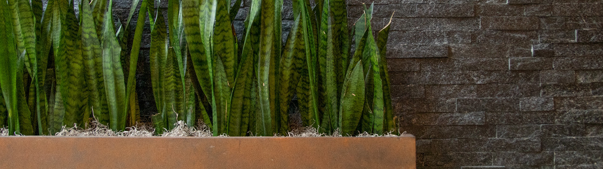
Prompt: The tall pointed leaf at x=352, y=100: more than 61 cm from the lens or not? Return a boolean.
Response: true

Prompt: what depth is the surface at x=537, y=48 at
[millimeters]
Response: 1786 mm

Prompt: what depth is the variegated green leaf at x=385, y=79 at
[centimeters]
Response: 135.1 cm

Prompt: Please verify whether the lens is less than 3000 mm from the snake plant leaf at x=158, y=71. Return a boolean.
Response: true

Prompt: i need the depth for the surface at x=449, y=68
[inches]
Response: 70.0 in

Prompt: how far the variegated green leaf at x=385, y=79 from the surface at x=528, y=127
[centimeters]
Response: 81.1 cm

